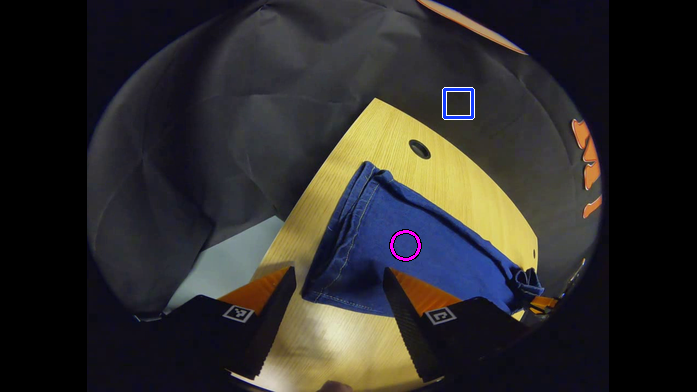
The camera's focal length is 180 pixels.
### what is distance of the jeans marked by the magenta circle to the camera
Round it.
Its depth is about 0.19 meters.

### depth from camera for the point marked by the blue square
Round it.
About 0.27 meters from the camera.

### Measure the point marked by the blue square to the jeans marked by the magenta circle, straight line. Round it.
Estimated: 0.35 meters.

